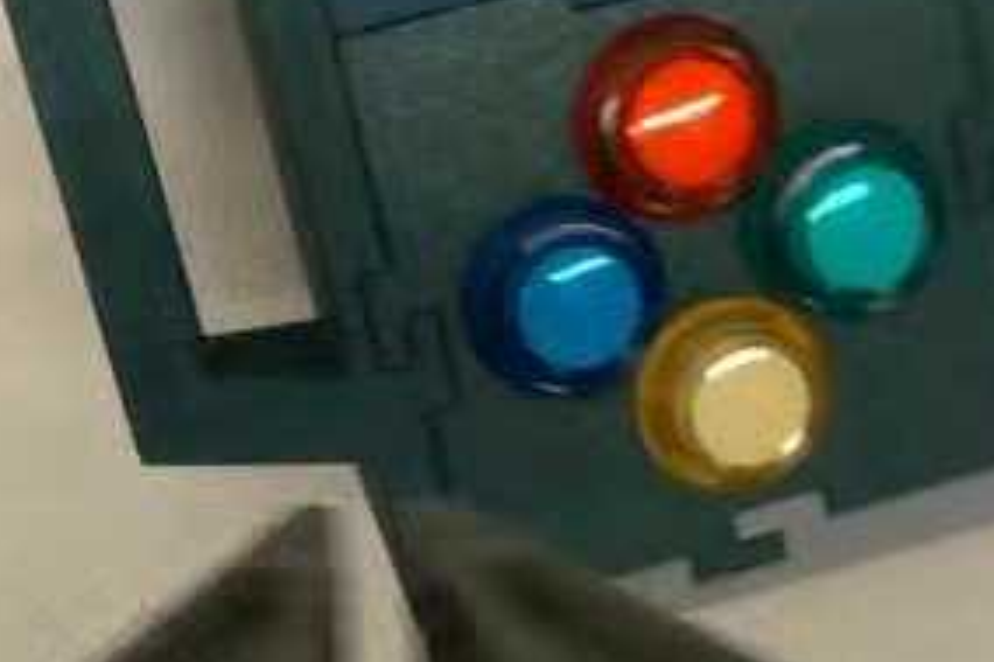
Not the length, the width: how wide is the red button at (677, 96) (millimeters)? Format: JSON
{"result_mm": 30}

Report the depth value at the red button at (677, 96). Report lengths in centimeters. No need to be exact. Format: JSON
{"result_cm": 23}

